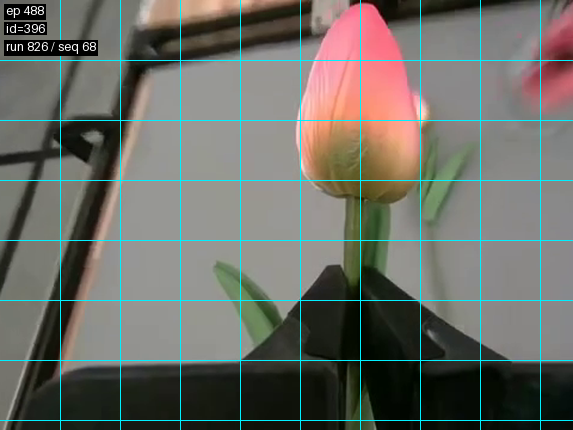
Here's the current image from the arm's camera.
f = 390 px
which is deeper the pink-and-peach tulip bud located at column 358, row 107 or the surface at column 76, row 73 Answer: the surface at column 76, row 73
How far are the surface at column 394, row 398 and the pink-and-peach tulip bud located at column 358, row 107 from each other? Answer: approximately 62 mm
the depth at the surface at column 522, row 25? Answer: approximately 416 mm
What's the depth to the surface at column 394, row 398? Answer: approximately 67 mm
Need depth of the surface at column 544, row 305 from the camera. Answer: approximately 310 mm
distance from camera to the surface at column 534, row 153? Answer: approximately 361 mm
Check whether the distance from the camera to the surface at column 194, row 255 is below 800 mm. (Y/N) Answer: Y
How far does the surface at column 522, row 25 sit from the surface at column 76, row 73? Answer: approximately 2326 mm
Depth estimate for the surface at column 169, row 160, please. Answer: approximately 518 mm
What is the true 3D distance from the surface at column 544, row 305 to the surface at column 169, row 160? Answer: approximately 450 mm
